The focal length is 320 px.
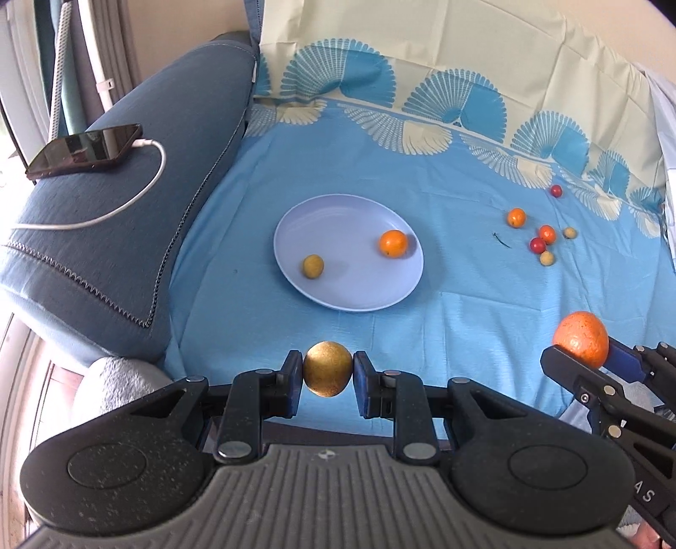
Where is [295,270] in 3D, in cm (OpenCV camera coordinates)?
(-4.3, -1.5, 39.3)

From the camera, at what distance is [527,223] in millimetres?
520

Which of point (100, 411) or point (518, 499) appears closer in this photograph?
point (518, 499)

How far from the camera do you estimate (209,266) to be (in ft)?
1.28

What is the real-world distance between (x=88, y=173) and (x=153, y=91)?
0.21 m

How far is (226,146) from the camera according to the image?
1.625ft

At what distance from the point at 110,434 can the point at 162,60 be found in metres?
1.10

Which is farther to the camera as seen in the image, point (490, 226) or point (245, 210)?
point (490, 226)

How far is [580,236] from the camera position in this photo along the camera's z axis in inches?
20.56

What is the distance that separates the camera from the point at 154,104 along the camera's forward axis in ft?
1.13

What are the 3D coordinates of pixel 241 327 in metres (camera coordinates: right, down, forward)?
(-0.102, 0.052, 0.353)

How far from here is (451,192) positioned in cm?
53.8

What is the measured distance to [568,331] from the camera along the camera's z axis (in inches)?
5.37

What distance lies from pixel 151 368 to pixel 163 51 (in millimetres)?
970

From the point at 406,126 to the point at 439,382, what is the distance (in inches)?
21.39

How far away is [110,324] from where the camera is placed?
238mm

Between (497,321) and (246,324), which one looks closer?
(246,324)

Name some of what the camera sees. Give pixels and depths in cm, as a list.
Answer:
- pale blue plate (351, 292): 39.1 cm
- patterned cloth (465, 296): 40.9 cm
- dark blue cushion (127, 178): 26.8 cm
- yellowish fruit (313, 266): 38.4 cm
- phone (85, 148): 25.7 cm
- small golden-brown fruit (328, 374): 12.8 cm
